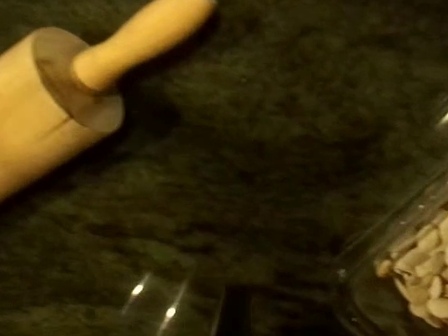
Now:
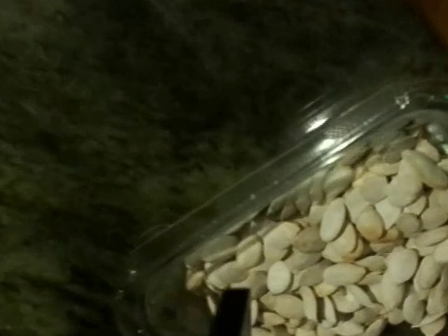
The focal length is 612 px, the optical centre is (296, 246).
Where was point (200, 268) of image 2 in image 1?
[387, 257]
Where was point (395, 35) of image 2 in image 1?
out of view
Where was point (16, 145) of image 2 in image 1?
[220, 185]
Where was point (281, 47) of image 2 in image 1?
[427, 62]
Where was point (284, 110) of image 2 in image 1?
[437, 113]
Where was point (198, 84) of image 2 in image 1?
[360, 108]
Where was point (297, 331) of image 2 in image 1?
out of view
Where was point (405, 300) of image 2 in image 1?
out of view
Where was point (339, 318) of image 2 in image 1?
out of view
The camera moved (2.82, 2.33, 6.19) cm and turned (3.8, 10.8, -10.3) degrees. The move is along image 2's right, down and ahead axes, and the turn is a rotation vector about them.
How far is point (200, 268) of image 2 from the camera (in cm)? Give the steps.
In image 1: (387, 257)
Lens distortion: small
Without the rotation = (387, 257) rotated by (-3.8, -10.8, 10.3) degrees = (265, 303)
Disparity in x = 265 - 200 = 65 px
Pixels from centre = 265 - 296 = -31 px
Depth = (focal length * move right - pixels from centre * move ahead) / disparity = (612 * 2.82 - (-31) * 6.19) / 65 = (1725.84 - (-191.89)) / 65 = 1917.73 / 65 = 29.5 cm
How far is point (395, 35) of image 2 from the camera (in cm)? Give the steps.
In image 1: out of view, so can't triangulate
Estimated depth ≈ 27.3 cm
